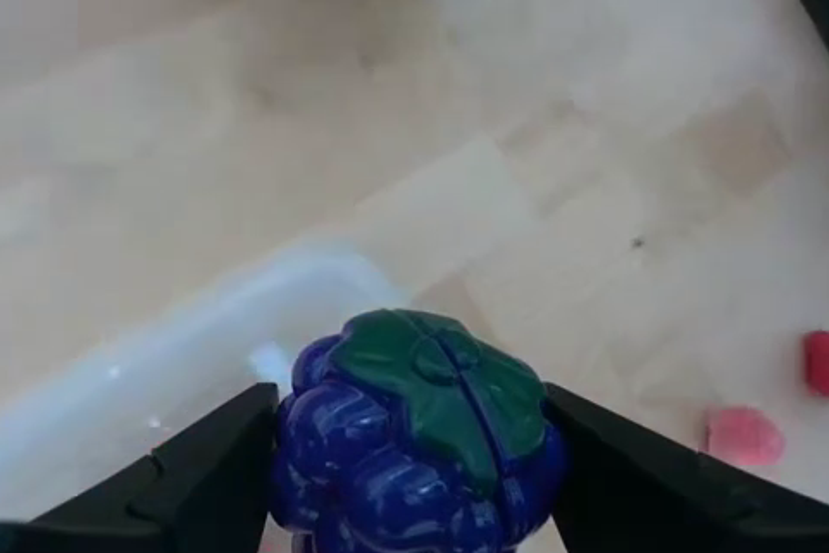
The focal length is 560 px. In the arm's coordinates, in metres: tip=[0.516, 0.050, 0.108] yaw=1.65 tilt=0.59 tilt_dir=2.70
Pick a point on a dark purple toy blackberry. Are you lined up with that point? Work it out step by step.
Dark purple toy blackberry: at (416, 457)
Spot straight below the gripper: (409, 411)
Error right in the image ≈ -0.013 m
Error up in the image ≈ -0.006 m
Image right, in the arm's axes = (cos(yaw), sin(yaw)) = (cos(1.65), sin(1.65)) = (-0.079, 0.997)
Image up, in the arm's axes = (-sin(yaw), cos(yaw)) = (-0.997, -0.079)
Move = error right · image right + error up · image up = -0.013 · (-0.079, 0.997) + (-0.006) · (-0.997, -0.079) = (0.007, -0.012) m
New position = tip + move = (0.516, 0.050) + (0.007, -0.012) = (0.523, 0.038) m
Distance to move = √(0.007² + (-0.012)²) = 0.014 m
Lined up (within 0.02 m)? 0.014 < 0.02, so yes
